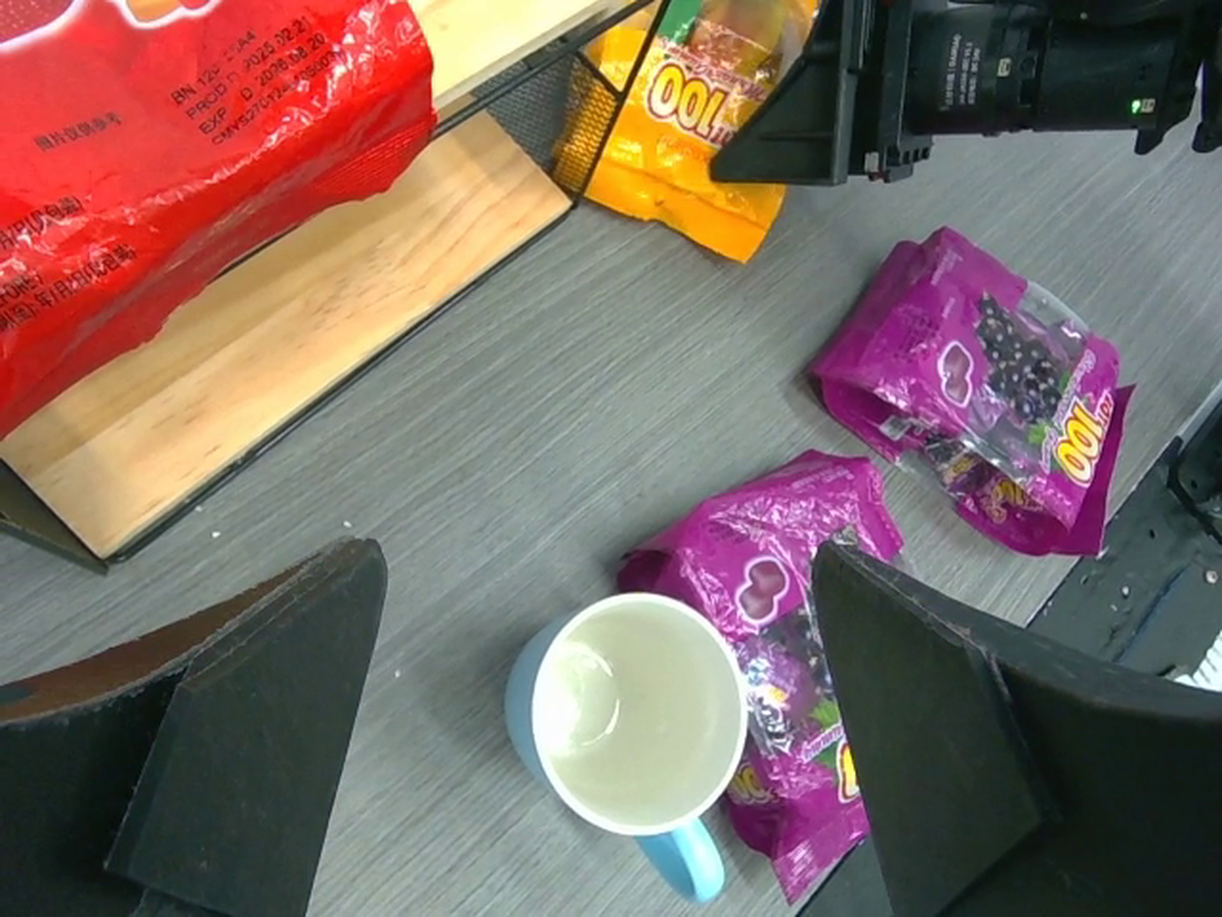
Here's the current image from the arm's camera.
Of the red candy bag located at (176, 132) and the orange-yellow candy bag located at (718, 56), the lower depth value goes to the red candy bag.
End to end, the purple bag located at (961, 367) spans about 18.0 centimeters.
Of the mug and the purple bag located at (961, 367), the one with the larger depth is the purple bag.
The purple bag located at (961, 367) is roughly 12.8 centimeters across.
